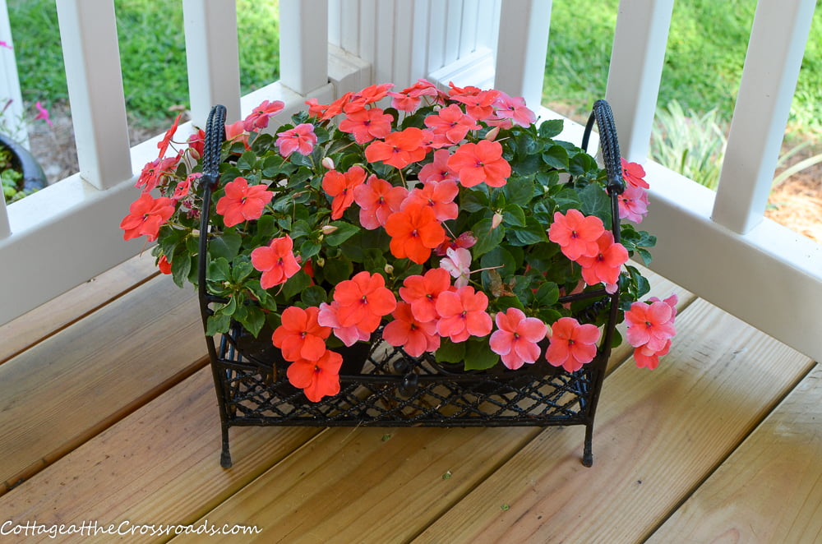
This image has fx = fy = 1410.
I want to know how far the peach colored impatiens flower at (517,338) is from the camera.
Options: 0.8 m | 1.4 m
1.4 m
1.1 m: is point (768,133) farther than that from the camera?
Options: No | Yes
Yes
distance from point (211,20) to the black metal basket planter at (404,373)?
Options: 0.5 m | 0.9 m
0.5 m
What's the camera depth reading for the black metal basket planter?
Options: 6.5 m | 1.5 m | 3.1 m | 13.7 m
1.5 m
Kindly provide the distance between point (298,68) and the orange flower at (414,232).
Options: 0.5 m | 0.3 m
0.5 m
